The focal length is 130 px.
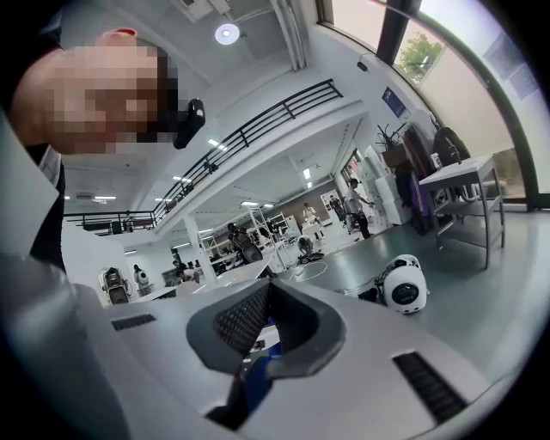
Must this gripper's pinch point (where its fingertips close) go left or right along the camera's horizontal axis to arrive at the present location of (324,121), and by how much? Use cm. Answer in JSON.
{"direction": "right", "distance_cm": 104.0}

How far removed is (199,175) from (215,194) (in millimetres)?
964

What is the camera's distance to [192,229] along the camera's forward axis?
351.2 cm

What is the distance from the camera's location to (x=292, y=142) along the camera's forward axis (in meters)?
2.392

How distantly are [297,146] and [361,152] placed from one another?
2067 millimetres

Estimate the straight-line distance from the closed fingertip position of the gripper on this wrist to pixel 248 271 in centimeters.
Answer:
94.0

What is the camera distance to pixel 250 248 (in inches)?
97.16

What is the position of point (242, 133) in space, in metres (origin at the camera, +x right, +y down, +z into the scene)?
(-0.752, -2.113, 2.895)

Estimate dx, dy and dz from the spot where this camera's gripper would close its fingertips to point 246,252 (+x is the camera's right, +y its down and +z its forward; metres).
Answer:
(-0.504, 0.620, 2.325)

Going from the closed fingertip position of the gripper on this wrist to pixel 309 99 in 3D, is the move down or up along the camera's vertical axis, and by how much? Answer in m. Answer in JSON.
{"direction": "up", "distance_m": 2.848}

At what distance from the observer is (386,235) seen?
2021 mm

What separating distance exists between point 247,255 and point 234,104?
4.193 meters

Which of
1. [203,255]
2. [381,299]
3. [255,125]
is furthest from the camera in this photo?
[203,255]

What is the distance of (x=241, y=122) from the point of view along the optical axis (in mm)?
3193

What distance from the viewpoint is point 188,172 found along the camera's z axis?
3.551 meters

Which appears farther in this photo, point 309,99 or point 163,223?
point 163,223

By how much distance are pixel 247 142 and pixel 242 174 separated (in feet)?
2.961

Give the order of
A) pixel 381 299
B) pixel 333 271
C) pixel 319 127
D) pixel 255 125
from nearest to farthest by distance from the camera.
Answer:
pixel 381 299 < pixel 333 271 < pixel 319 127 < pixel 255 125

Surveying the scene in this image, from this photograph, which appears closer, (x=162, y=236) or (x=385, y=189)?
(x=385, y=189)

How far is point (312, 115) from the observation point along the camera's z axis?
2.127m

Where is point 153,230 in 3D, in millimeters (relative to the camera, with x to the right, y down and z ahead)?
(-4776, 535, 4103)

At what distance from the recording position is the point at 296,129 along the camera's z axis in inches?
91.19

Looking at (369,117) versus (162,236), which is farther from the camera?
(162,236)

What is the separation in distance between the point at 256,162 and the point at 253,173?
0.335 m

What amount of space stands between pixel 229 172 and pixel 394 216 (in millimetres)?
3678

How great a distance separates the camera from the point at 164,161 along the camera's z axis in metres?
3.815

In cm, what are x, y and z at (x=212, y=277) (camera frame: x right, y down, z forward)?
(-175.5, 175.1, 340.8)
